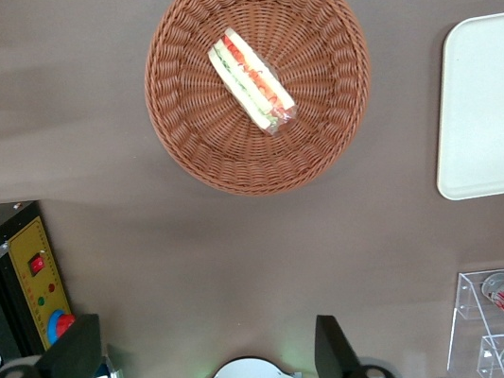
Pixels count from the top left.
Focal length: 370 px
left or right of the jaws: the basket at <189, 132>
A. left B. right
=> A
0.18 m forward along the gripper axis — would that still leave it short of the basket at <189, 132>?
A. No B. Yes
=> B
